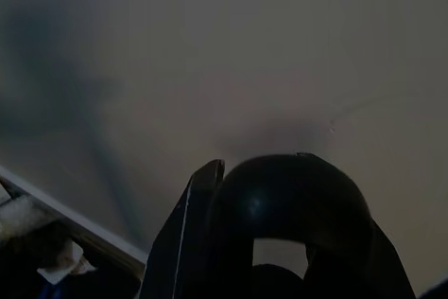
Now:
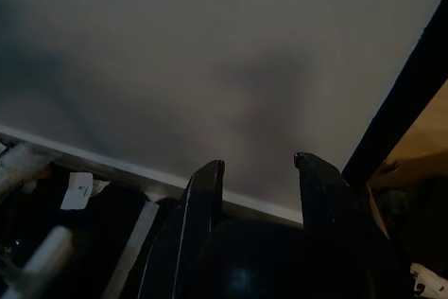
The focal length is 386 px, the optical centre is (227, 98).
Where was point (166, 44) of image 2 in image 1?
[211, 133]
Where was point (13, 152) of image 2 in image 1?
[14, 204]
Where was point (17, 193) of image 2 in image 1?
[6, 251]
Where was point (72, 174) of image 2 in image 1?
[68, 241]
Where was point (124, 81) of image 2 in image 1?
[154, 159]
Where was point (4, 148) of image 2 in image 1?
[8, 197]
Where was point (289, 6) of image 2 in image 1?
[354, 122]
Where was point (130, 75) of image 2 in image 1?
[163, 154]
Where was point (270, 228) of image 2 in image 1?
on the gripper
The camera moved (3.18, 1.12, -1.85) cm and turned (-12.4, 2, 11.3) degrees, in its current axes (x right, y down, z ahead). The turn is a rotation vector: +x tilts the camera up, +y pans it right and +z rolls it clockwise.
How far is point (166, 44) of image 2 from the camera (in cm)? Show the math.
In image 1: (211, 133)
Lens distortion: small
Without the rotation = (211, 133) rotated by (12.4, -2, -11.3) degrees = (196, 53)
Shift in x = 196 - 166 = 30 px
Pixels from centre = 196 - 227 = -31 px
Depth = (focal length * move right - pixels from centre * move ahead) / shift = (386 * 3.18 - (-31) * (-1.85)) / 30 = (1227.48 - 57.35) / 30 = 1170.13 / 30 = 39.0 cm
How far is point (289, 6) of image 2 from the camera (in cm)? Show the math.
In image 1: (354, 122)
Lens distortion: small
Without the rotation = (354, 122) rotated by (12.4, -2, -11.3) degrees = (335, 14)
Shift in x = 335 - 289 = 46 px
Pixels from centre = 335 - 227 = 108 px
Depth = (focal length * move right - pixels from centre * move ahead) / shift = (386 * 3.18 - 108 * (-1.85)) / 46 = (1227.48 - (-199.8)) / 46 = 1427.28 / 46 = 31.0 cm
